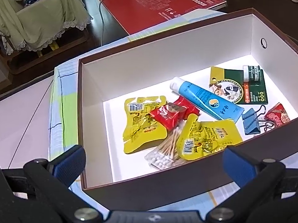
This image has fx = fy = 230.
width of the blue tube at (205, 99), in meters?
0.037 meters.

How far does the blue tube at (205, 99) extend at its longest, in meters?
0.144 meters.

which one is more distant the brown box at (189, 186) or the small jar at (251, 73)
The small jar.

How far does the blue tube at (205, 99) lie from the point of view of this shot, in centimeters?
40.1 centimeters.

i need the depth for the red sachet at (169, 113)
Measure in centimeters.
38.3 centimeters.

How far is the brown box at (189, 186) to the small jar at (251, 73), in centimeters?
25.0 centimeters.

